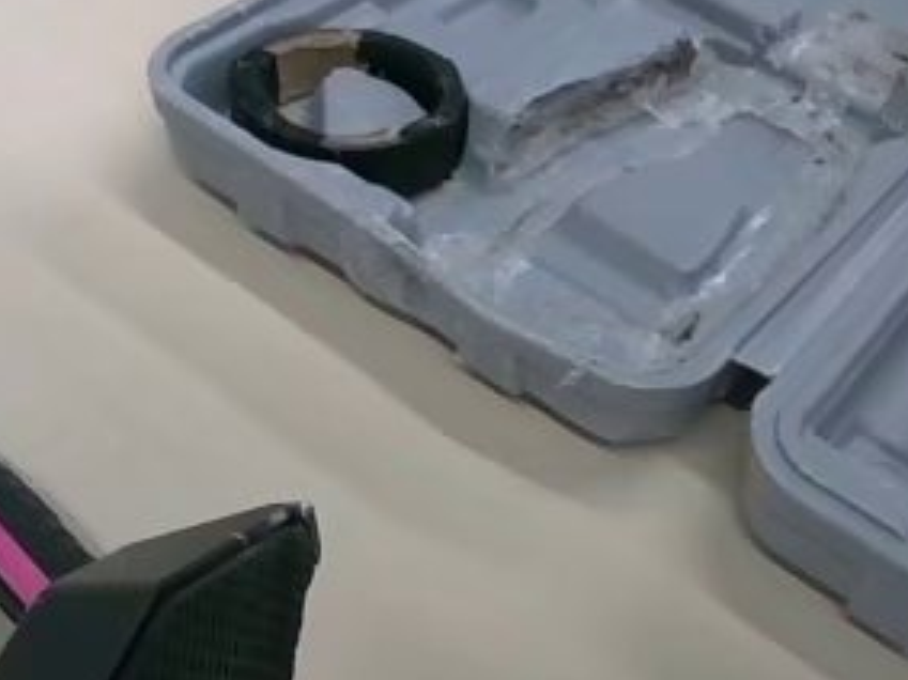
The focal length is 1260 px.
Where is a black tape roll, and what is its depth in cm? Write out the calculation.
Pixel: (415, 155)
Edges: (241, 55), (466, 140)
Size in pixels = √((466 - 241)² + (140 - 55)²) = 241 px
Physical size ≈ 4.6 cm
Distance = focal length × physical size / size in pixels = 1260 × 4.6 / 241 = 24.0 cm
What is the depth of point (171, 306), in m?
0.216
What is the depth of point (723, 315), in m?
0.219
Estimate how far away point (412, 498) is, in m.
0.197
